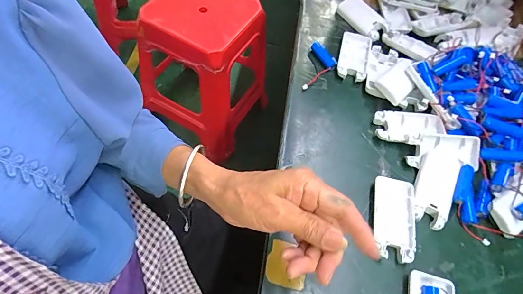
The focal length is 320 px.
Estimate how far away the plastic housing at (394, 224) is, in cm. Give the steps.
Opposite edges: (398, 179), (398, 262)
Actual size ≈ 9.4 cm
Size in the image = 262 − 179 = 83 px
Depth = focal length × actual size / size in the image = 320 × 9.4 / 83 = 36.2 cm
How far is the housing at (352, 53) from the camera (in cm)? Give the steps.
Opposite edges: (354, 33), (344, 79)
Actual size ≈ 7.2 cm
Size in the image = √((354 − 344)² + (79 − 33)²) = 47 px
Depth = focal length × actual size / size in the image = 320 × 7.2 / 47 = 49.0 cm
